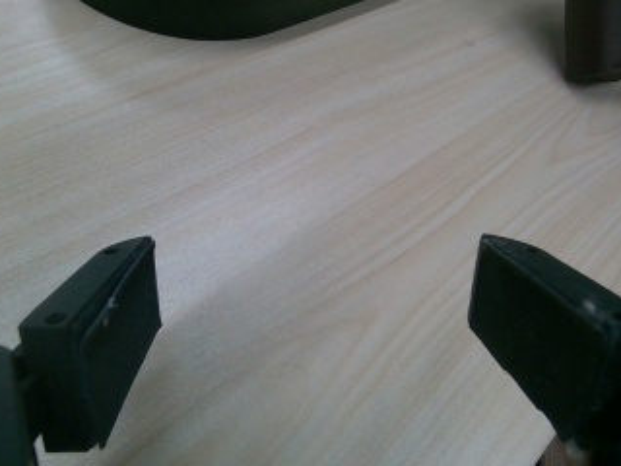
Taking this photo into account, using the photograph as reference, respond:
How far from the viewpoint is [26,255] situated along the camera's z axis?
0.406ft

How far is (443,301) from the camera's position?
0.165m

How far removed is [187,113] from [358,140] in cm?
7.4

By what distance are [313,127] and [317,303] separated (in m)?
0.079

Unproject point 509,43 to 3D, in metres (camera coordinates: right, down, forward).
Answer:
(0.118, -0.113, 0.261)

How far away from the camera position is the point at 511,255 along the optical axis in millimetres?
87

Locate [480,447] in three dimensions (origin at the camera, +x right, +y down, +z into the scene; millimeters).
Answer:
(56, 71, 144)

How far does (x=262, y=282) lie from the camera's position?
5.72 inches

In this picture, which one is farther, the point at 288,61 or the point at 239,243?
the point at 288,61

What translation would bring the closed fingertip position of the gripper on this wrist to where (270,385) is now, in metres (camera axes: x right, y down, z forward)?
(-0.012, 0.040, 0.017)

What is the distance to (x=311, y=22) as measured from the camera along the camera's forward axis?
0.214 m

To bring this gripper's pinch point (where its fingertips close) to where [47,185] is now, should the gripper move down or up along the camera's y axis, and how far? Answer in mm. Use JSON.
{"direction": "up", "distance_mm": 24}

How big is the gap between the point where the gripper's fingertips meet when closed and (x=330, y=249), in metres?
0.046

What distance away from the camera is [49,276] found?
0.123 meters

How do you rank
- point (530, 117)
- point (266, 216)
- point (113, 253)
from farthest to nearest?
point (530, 117) > point (266, 216) > point (113, 253)

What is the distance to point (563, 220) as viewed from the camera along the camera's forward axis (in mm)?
206

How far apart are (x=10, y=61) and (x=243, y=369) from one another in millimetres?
144

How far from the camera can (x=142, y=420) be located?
4.55 inches

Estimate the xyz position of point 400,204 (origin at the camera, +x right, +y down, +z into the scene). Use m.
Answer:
(0.037, -0.012, 0.180)

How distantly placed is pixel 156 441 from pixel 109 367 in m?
0.057

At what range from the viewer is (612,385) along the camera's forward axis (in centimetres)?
6.7

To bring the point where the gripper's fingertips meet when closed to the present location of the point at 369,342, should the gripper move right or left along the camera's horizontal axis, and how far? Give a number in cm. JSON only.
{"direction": "right", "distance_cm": 2.1}

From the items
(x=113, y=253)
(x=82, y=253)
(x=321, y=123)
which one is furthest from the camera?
(x=321, y=123)

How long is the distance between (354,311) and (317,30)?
144mm

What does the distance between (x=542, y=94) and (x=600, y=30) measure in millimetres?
39

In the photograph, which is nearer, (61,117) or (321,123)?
(61,117)

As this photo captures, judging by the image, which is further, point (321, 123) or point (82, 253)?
point (321, 123)
